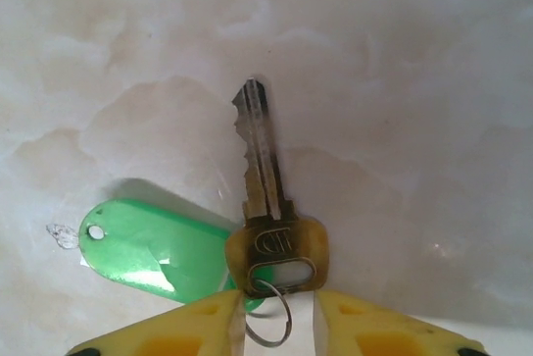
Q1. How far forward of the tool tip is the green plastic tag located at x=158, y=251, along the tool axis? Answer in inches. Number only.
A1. 0.4

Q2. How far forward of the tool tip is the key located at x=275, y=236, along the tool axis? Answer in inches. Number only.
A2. 0.3

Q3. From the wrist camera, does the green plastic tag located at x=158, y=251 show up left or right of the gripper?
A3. left

